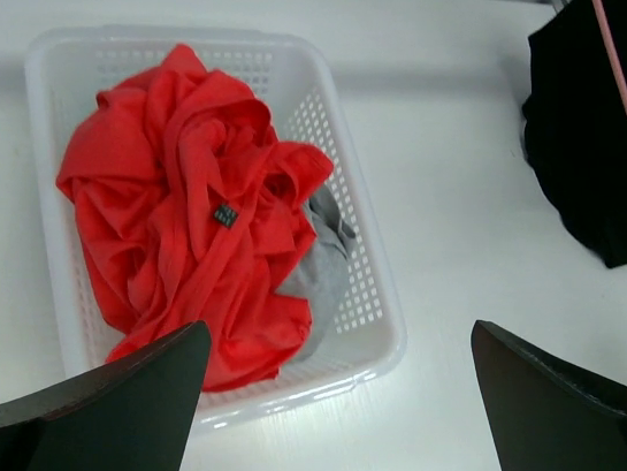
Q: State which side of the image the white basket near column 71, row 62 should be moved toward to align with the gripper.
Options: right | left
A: right
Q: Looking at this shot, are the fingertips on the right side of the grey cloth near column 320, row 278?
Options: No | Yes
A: Yes
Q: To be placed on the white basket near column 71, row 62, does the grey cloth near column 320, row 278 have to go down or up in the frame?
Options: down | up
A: up
